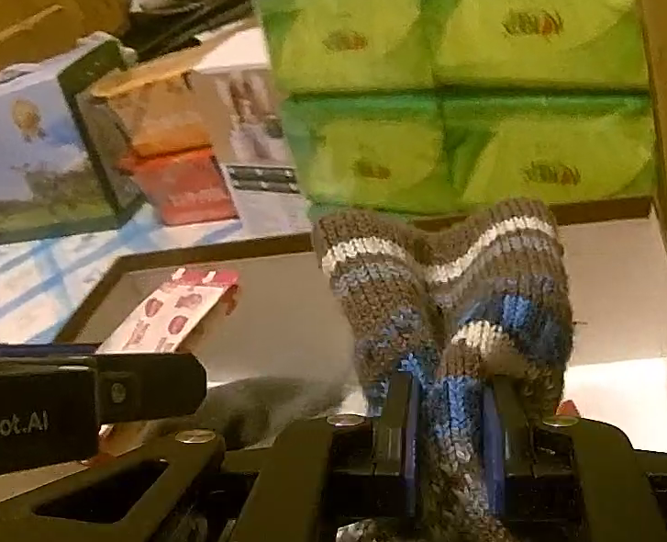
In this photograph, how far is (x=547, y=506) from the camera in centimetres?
8.7

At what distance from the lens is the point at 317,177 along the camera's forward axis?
19.33 inches

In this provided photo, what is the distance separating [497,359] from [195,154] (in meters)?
0.596

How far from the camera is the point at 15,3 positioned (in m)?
1.276

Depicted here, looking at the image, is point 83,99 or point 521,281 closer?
point 521,281

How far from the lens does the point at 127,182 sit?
816mm

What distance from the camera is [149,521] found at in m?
0.072

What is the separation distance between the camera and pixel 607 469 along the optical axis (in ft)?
0.254

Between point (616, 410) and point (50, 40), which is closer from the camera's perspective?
point (616, 410)

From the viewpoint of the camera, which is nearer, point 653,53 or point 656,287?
point 653,53

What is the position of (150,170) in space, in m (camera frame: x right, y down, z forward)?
(-0.200, -0.105, 0.722)

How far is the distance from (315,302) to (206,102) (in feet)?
0.804

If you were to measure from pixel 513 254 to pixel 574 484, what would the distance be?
0.093 meters

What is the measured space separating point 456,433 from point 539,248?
0.068 m

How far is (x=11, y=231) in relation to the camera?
871 mm

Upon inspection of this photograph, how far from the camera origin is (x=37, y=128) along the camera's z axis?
0.755m

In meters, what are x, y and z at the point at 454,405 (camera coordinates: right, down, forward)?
(0.022, 0.025, 0.125)
